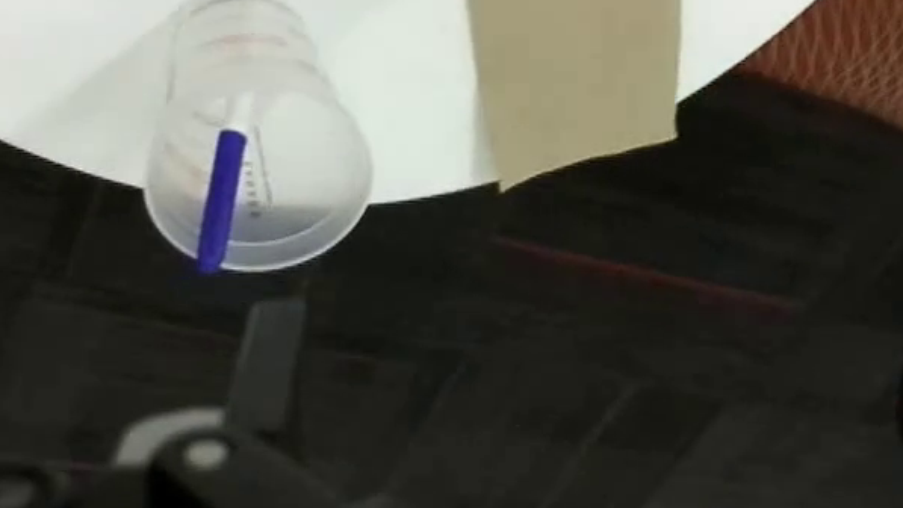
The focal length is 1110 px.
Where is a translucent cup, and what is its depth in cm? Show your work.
Pixel: (245, 77)
Opposite edges: (162, 115), (370, 155)
Apparent span = sqrt((370 - 162)^2 + (155 - 115)^2) = 212 px
Actual span: about 8.3 cm
Depth = focal length * actual span / apparent span = 1110 * 8.3 / 212 = 43.5 cm
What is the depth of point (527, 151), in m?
0.613
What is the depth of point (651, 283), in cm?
178.8
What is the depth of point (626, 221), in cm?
169.7
